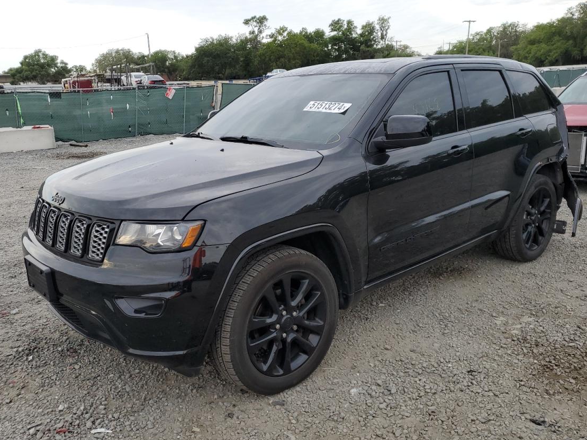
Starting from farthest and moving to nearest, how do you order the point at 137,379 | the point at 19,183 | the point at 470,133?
the point at 19,183, the point at 470,133, the point at 137,379

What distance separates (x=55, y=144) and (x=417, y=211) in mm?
14237

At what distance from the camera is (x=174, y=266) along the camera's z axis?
2.36 meters

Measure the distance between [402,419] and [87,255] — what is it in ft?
5.98

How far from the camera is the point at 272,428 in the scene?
104 inches

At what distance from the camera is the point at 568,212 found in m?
6.72

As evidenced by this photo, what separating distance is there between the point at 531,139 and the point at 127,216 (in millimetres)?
3546

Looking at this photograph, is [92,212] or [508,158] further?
[508,158]

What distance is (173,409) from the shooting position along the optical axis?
9.18 feet

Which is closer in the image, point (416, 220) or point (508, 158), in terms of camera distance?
point (416, 220)

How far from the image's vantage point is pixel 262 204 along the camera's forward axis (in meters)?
2.59

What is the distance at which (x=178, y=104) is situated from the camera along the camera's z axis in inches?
724

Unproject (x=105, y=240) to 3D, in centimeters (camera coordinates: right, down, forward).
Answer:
(-91, 10, 248)

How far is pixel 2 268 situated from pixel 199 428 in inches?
129

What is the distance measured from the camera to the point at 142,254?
7.84ft

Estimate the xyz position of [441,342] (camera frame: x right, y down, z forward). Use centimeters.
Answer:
(101, 84, 345)

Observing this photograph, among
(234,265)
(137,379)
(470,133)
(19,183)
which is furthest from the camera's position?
(19,183)

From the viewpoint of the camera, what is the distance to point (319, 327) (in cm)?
294

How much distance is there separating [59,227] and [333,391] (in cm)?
177

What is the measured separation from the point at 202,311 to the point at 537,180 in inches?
138

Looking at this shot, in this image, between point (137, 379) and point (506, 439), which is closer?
point (506, 439)

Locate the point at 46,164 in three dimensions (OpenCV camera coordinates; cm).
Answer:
(-571, -128, 1196)

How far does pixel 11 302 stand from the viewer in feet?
13.5
